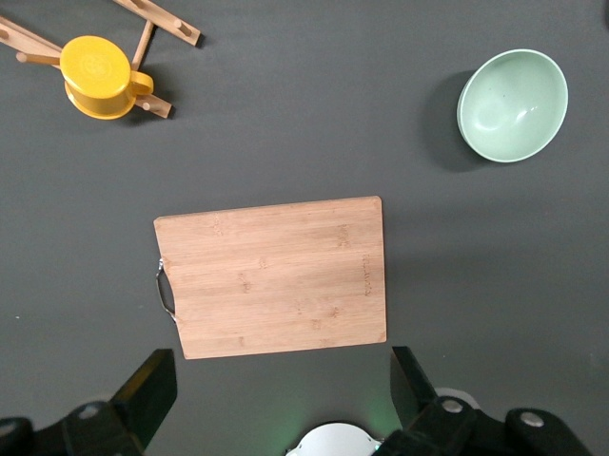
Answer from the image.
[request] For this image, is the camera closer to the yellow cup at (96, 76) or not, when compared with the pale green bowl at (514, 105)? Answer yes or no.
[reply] Yes
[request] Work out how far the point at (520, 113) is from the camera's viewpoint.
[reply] 49.2 centimeters
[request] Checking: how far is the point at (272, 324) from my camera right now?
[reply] 58.2 centimeters
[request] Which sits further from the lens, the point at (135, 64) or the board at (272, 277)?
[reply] The board at (272, 277)
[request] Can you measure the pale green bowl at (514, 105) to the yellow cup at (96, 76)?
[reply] 51.3 centimeters
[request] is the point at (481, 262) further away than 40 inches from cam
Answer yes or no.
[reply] No
